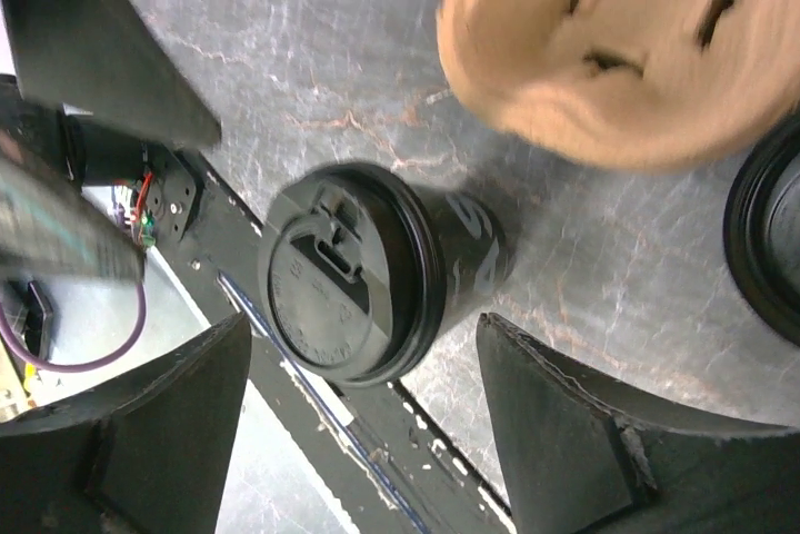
Query: Which way should the end effector shift to line up with the black lid @ [783, 206], left or right?
Result: right
Query: Project the fingertip-to-black lid @ [783, 206] vector onto the approach axis: how long is it, in cm? Digits only.
Result: 4.0
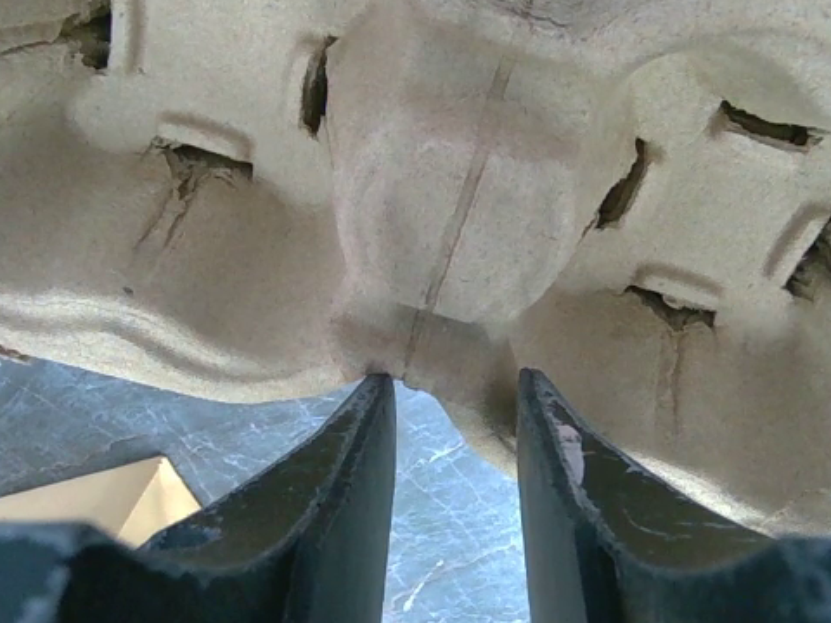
Query: Which way should the end effector shift to line up with the brown paper bag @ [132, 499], left or right?
Result: left
Query: Project the fingertip-to-brown paper bag vector onto the approach axis: how long is it, in cm? Digits only.
Result: 2.3
